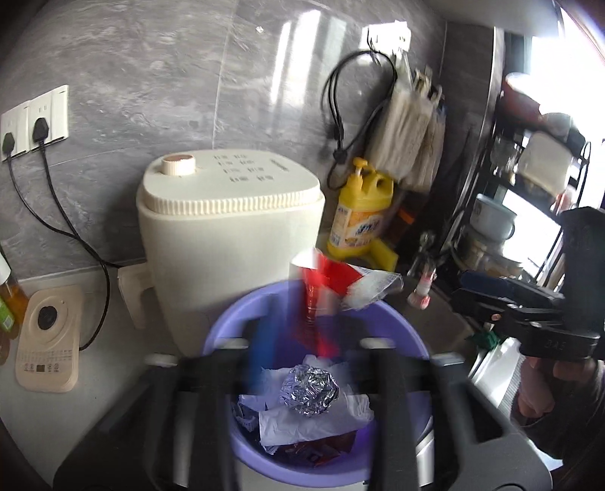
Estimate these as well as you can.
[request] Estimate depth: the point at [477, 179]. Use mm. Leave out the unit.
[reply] 502
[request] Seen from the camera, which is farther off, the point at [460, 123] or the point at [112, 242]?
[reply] point at [460, 123]
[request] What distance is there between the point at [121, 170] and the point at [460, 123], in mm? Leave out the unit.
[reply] 779
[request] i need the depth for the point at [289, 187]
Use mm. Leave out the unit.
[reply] 211
